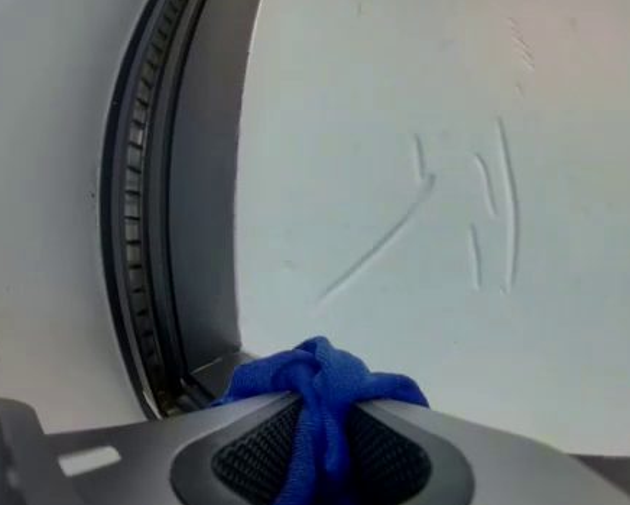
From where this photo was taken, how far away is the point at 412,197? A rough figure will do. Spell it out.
Ten centimetres
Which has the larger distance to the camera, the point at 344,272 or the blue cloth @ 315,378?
The point at 344,272
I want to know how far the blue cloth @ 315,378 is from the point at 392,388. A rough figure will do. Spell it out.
Four centimetres
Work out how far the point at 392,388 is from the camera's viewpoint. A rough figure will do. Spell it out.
Nine centimetres
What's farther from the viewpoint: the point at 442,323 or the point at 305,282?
The point at 305,282
